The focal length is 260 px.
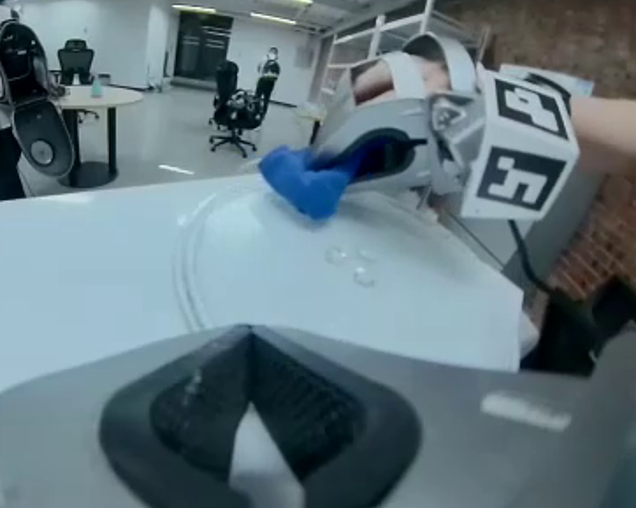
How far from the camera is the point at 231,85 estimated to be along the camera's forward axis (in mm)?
2537

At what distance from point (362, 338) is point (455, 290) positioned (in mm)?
97

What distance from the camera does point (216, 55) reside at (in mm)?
3763

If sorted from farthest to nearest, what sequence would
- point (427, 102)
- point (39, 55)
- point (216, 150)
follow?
point (216, 150)
point (39, 55)
point (427, 102)

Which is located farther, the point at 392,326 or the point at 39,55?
the point at 39,55

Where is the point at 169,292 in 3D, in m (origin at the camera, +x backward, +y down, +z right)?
(-0.130, 0.024, -0.079)

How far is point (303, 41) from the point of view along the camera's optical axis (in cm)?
392.1

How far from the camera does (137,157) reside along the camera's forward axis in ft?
6.926

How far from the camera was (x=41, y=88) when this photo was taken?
65.3 cm

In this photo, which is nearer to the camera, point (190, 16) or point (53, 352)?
point (53, 352)

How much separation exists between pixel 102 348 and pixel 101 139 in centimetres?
358.2

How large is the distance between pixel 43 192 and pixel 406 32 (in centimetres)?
357.5

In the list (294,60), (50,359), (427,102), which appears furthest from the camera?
(294,60)

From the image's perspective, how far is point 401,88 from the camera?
0.163 m

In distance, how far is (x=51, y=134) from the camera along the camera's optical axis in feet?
2.596

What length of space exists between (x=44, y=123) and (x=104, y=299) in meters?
1.518

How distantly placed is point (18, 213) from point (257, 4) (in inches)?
215.90

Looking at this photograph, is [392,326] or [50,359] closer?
[50,359]

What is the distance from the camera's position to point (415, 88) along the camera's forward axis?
6.42 inches

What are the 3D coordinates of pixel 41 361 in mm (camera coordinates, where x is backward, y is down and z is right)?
(-89, 68, -136)

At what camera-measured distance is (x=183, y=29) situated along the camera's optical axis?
3.291 metres

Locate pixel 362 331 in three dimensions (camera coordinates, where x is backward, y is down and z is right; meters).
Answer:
(-0.167, 0.047, 0.028)

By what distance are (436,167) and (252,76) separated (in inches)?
206.66
